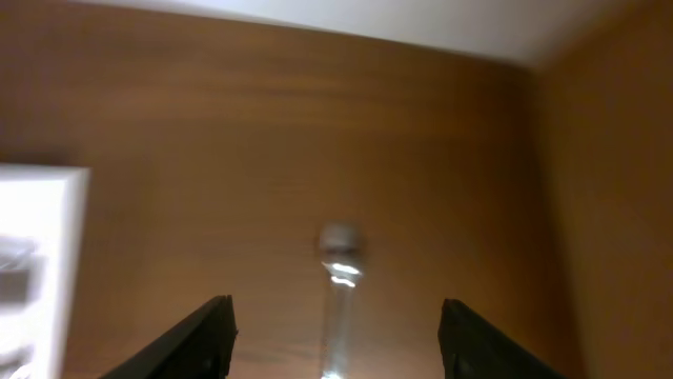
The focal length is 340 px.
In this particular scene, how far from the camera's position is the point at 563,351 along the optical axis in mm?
452

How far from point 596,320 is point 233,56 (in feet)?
1.950

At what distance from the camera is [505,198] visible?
497 mm

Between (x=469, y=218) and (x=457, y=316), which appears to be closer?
(x=457, y=316)

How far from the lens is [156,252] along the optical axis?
1.177ft

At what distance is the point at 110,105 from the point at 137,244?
0.538ft

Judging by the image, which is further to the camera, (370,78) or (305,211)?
(370,78)

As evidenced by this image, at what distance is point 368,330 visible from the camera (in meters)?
0.394

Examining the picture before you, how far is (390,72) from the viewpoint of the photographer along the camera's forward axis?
506mm

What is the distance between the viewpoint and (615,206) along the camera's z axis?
43.6 cm

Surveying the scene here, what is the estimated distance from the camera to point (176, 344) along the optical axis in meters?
0.065

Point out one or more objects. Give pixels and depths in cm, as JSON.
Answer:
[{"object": "loose spoon", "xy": [339, 284], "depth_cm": 40.0}, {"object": "tray", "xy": [42, 242], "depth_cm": 29.1}]

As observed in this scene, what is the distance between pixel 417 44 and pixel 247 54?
0.871 feet

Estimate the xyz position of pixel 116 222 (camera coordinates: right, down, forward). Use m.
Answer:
(-0.228, 0.036, 0.356)

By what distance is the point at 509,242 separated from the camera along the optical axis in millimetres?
478

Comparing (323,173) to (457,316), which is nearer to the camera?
(457,316)

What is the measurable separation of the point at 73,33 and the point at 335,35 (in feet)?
1.079

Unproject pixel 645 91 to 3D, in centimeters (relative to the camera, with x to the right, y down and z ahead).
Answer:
(38.1, -11.9, 41.3)
